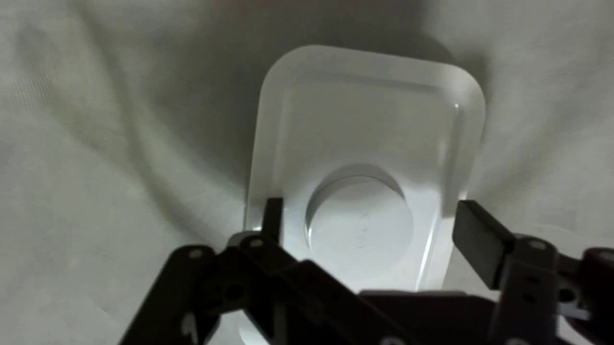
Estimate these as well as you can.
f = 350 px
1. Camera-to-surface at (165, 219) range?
0.203 m
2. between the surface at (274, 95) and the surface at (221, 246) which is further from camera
The surface at (221, 246)
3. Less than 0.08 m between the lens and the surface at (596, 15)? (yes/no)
No
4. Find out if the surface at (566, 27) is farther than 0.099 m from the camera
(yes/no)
Yes
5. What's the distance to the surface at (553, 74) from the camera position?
0.194 m
